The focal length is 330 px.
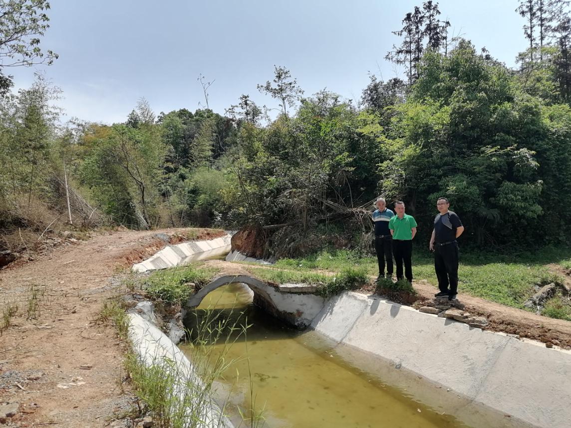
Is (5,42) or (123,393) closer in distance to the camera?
(123,393)

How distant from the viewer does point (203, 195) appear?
26922mm

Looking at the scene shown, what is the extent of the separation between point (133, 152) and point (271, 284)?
16171mm

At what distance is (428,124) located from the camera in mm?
10766

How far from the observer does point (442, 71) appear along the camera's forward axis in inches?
463

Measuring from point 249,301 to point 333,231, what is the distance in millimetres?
4046

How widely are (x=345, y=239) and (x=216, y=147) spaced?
93.9 feet

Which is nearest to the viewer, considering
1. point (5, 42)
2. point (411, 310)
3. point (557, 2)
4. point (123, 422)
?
point (123, 422)

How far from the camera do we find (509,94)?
34.9 feet

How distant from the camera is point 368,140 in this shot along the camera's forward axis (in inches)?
521

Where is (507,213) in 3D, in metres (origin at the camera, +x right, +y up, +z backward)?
(6.59, 0.02, -9.78)

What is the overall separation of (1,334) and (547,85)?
56.6ft

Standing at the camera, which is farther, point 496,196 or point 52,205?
point 52,205

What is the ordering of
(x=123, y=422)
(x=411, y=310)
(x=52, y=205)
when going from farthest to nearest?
(x=52, y=205), (x=411, y=310), (x=123, y=422)

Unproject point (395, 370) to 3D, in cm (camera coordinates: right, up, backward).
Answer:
(178, -253, -531)

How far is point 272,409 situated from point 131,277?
4721mm

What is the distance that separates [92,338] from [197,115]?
46.5 meters

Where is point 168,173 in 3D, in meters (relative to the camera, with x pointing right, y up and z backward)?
(-9.30, 3.19, -26.14)

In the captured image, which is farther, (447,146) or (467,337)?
(447,146)

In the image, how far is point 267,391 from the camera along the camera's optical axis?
5.01m

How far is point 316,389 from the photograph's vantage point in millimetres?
5078

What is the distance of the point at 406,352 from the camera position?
5426 millimetres

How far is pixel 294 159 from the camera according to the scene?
1411 centimetres
